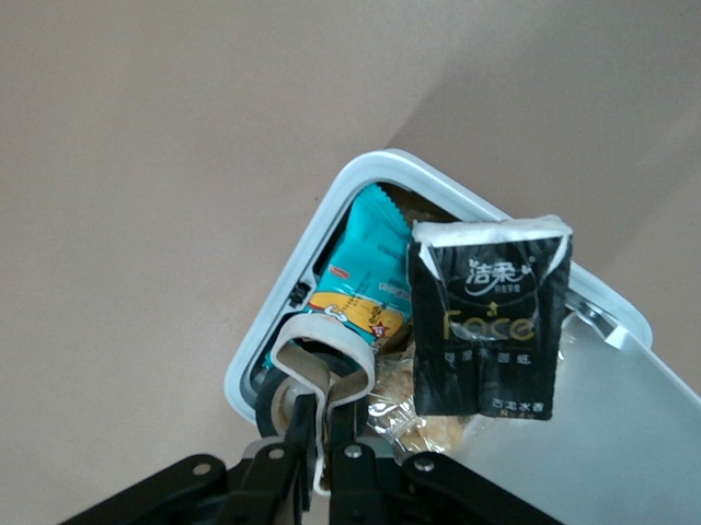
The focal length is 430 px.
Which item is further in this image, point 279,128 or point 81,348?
point 81,348

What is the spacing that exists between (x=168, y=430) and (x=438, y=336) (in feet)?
1.008

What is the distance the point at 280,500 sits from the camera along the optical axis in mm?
93

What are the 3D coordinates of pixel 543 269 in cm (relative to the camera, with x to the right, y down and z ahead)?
(6.1, 0.2, 13.6)

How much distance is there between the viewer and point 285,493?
0.099 metres

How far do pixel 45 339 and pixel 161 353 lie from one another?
10.4 cm

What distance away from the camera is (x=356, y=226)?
0.553 feet

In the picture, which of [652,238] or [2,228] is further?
[2,228]

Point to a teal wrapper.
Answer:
(357, 273)

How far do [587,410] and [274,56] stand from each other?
0.261 m

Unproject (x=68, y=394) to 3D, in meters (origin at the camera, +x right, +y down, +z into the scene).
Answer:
(-0.248, 0.113, 0.365)

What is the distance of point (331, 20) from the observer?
25.4 cm

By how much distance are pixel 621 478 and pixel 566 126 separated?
191mm

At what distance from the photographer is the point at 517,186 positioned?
10.47 inches

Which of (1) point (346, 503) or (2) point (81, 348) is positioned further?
(2) point (81, 348)

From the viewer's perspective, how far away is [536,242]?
0.134 m

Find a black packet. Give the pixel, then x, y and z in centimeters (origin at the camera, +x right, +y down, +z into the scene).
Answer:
[491,317], at (4.7, 1.8, 14.4)

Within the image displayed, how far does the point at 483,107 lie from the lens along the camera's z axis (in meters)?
0.256

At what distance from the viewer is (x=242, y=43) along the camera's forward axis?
26.6 cm
